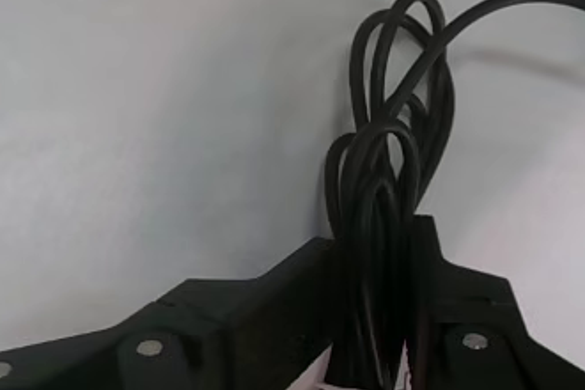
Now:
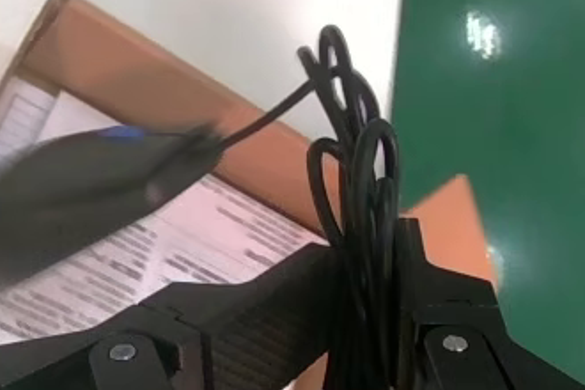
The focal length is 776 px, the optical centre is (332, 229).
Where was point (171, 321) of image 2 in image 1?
on the gripper
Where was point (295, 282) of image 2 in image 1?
on the gripper
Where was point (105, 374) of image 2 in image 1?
on the gripper
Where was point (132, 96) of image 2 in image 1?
out of view
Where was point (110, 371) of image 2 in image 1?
on the gripper
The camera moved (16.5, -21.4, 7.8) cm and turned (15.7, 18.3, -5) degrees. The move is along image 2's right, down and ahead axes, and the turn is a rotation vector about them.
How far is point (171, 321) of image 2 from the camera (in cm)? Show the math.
Same point in image 1: it moves with the camera, so can't triangulate
Depth by eye ≈ 12.2 cm
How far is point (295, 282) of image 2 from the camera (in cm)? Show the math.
Same point in image 1: it moves with the camera, so can't triangulate
Depth by eye ≈ 13.8 cm
